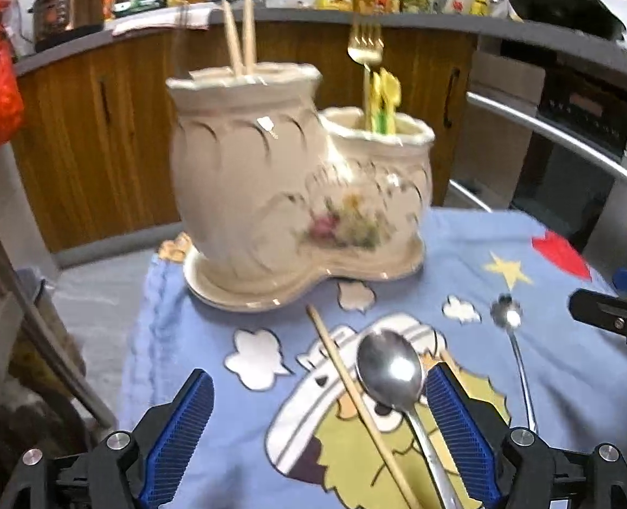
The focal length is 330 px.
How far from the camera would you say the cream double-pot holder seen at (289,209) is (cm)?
17.5 cm
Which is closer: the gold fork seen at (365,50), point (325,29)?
the gold fork seen at (365,50)
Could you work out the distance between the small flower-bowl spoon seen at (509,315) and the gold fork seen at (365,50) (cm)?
24.1 cm
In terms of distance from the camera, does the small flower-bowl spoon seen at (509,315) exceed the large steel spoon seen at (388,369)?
yep
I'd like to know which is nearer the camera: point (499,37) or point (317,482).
point (317,482)
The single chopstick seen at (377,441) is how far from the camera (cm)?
15.4 cm
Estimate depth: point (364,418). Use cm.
16.5 cm
